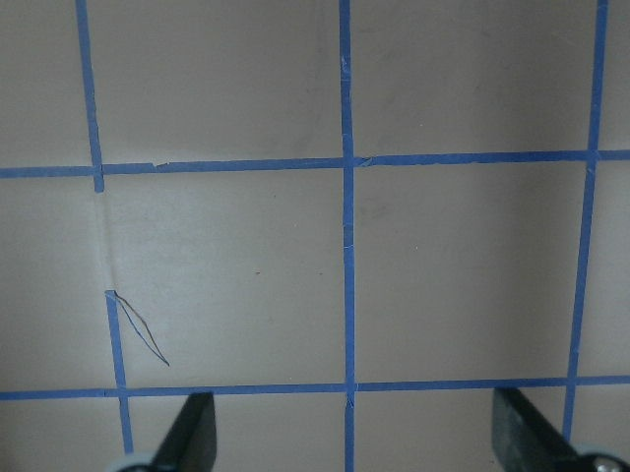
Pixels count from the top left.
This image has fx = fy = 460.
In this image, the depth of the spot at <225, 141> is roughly 0.444 metres.
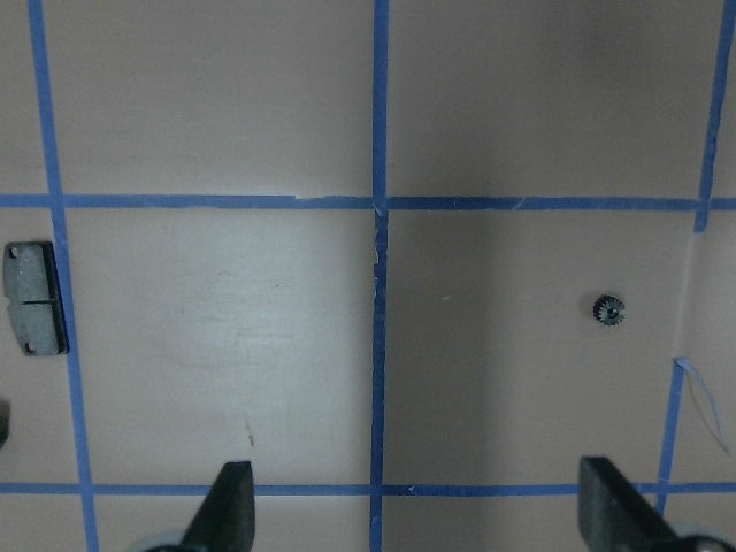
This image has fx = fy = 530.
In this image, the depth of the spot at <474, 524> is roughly 0.457 metres.
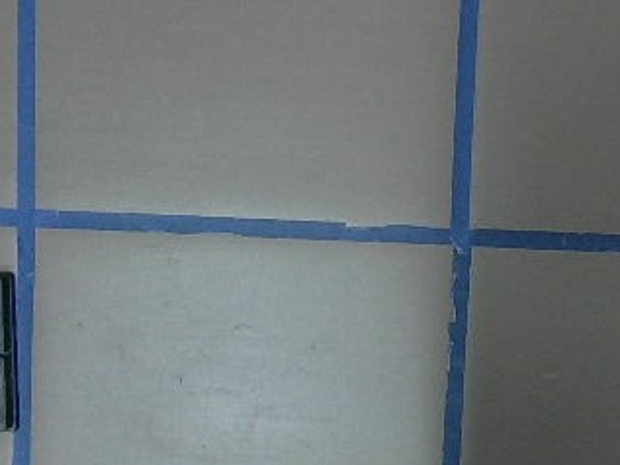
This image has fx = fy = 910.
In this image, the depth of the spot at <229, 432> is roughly 0.510 metres.
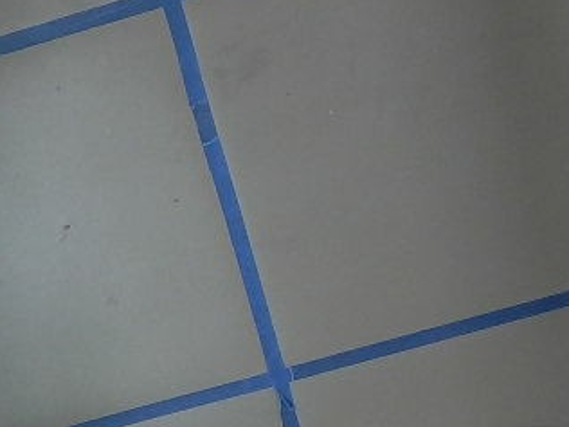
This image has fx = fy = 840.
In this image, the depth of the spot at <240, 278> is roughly 0.499 metres.
